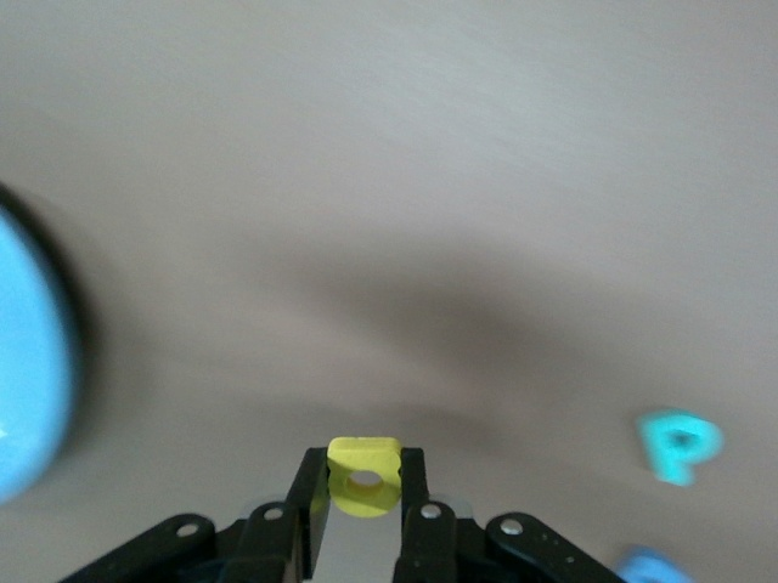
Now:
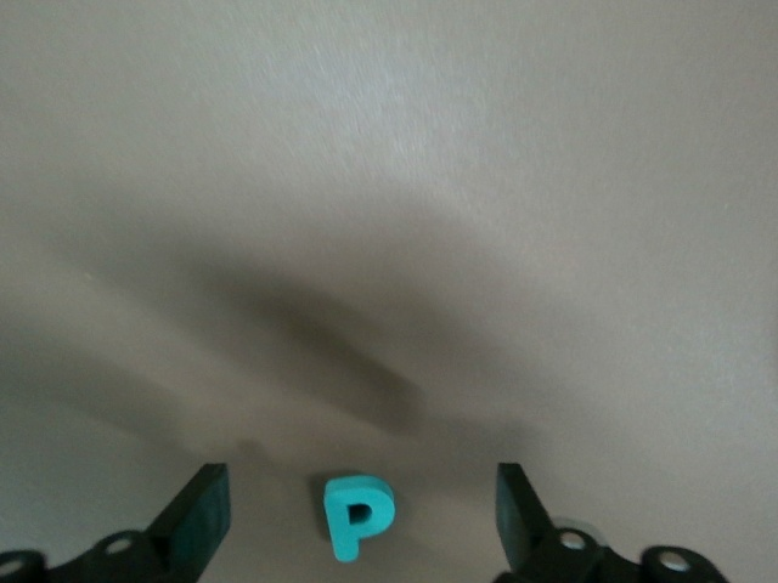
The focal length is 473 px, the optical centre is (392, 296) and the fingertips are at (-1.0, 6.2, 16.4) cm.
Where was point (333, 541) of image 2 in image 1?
[659, 467]
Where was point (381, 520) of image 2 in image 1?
[705, 445]
